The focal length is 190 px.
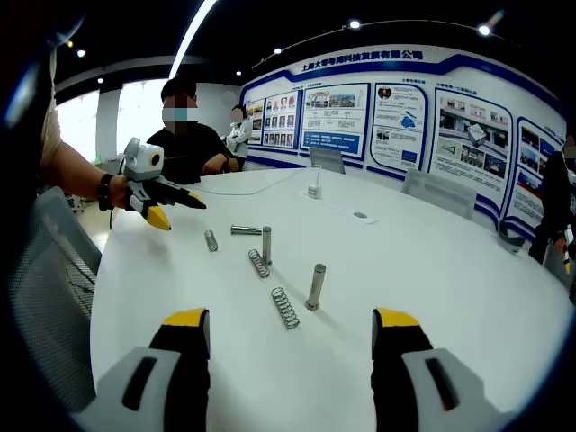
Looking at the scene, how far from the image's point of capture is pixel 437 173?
1.469 meters

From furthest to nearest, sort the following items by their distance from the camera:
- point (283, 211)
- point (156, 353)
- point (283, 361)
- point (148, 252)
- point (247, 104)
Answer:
point (247, 104) → point (283, 211) → point (148, 252) → point (283, 361) → point (156, 353)

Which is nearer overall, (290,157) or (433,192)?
(433,192)

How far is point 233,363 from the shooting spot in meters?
0.127

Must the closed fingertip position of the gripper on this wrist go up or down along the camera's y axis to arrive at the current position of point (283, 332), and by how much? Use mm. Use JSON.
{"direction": "down", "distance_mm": 47}

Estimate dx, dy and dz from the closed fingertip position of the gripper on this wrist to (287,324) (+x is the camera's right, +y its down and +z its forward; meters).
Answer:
(-0.008, 0.042, 0.048)

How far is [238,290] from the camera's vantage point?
214 millimetres

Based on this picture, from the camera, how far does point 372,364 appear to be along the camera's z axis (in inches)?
5.07

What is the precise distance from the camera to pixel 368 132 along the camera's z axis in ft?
6.525

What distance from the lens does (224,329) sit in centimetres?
15.9

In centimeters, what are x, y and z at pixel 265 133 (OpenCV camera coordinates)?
(-53.7, -182.6, 357.3)

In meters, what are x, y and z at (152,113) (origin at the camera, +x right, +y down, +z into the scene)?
(-3.075, -2.415, 2.844)

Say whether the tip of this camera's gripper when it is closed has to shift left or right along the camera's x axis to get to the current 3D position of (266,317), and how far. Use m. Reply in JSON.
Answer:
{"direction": "left", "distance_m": 0.030}

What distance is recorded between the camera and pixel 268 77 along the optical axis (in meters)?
3.099

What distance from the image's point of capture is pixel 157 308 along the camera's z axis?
16.2 centimetres

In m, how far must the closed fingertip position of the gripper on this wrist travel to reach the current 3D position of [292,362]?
0.063

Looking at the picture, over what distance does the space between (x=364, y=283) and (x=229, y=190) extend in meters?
0.518

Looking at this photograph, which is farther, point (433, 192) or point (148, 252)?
point (433, 192)

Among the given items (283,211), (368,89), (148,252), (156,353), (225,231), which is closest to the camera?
(156,353)

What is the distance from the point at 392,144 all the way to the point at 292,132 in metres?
1.773

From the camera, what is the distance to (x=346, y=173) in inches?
94.44

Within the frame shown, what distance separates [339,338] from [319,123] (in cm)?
285.4

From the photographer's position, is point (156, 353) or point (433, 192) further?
point (433, 192)

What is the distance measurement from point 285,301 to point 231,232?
0.183 m

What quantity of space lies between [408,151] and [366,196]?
60.47 inches

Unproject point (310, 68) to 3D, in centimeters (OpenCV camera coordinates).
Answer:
(30.4, -248.5, 231.5)

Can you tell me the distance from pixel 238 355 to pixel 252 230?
0.777 ft
